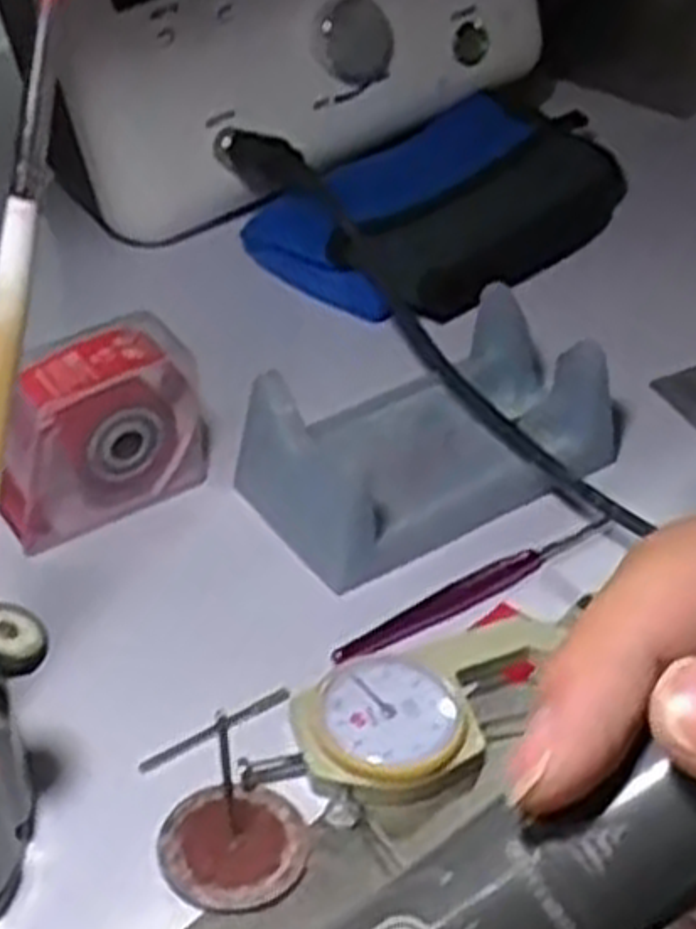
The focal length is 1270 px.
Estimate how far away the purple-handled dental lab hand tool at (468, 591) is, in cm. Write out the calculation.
Edges: (332, 660), (606, 524)
Actual size parallel to the image plane ≈ 8.6 cm
Apparent size = √((606 − 332)² + (660 − 524)²) = 306 px
Distance = focal length × actual size / apparent size = 1270 × 8.6 / 306 = 35.7 cm
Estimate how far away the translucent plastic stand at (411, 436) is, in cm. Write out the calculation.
Edges: (253, 509), (599, 344)
Actual size parallel to the image plane ≈ 11.7 cm
Apparent size = √((599 − 253)² + (509 − 344)²) = 383 px
Distance = focal length × actual size / apparent size = 1270 × 11.7 / 383 = 38.8 cm
